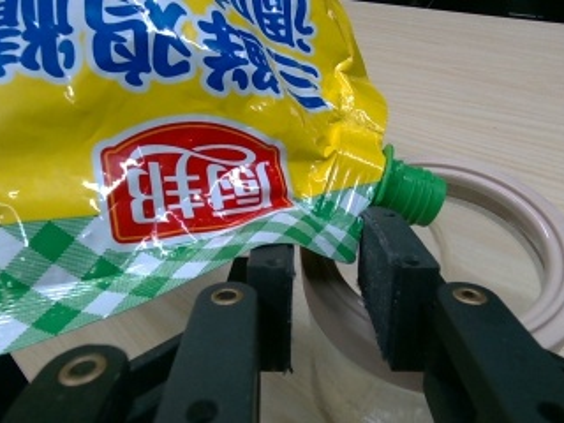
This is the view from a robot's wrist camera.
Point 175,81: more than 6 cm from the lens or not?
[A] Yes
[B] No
[A]
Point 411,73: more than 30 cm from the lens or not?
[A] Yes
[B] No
[A]
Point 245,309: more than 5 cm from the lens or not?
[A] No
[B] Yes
[B]
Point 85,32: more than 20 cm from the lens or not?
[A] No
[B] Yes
[A]
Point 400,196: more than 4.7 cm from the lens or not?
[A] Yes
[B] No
[A]
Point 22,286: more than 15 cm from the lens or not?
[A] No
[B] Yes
[A]
